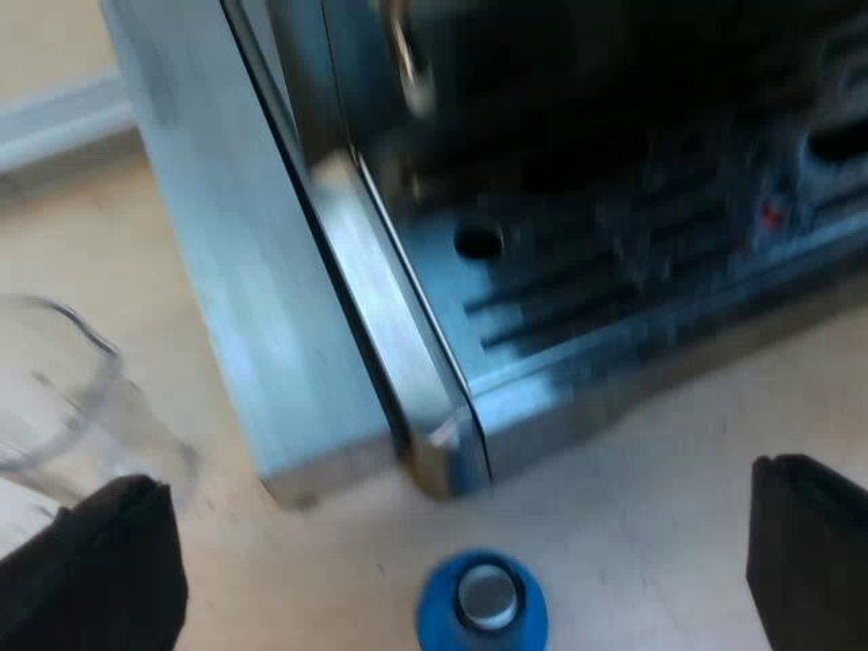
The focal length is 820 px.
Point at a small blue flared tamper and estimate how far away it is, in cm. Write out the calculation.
Location: (483, 602)
Opposite edges: (421, 600), (544, 600)
Span in the image = 544 − 421 = 123 px
Actual span ≈ 4.7 cm
Distance = focal length × actual span ÷ span in the image = 820 × 4.7 ÷ 123 = 31.3 cm
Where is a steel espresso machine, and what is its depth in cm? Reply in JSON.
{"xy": [475, 223], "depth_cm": 32.2}
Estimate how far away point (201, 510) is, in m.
0.34
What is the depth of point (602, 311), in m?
0.31
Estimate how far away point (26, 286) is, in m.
0.38
